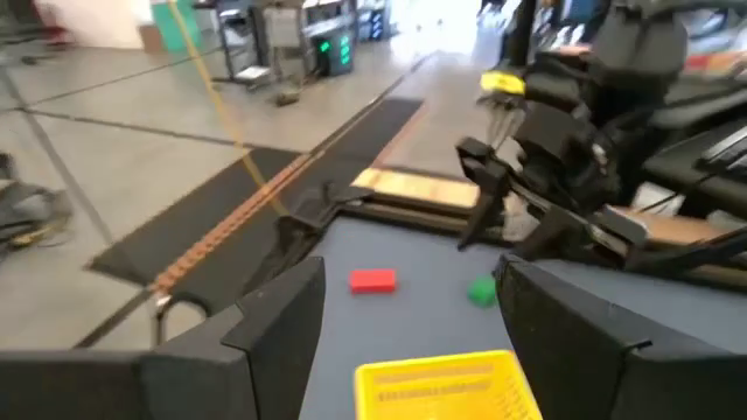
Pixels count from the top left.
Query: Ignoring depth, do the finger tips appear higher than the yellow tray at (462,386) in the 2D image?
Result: Yes
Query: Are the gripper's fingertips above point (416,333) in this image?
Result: Yes
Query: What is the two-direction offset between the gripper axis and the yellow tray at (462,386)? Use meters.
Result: Right: 0.077 m, then down: 0.240 m
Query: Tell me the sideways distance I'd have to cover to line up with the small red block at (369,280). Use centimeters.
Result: Left: 2.1 cm
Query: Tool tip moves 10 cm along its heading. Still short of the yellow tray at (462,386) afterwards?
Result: Yes
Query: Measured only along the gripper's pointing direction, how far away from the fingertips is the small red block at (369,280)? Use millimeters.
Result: 360 mm
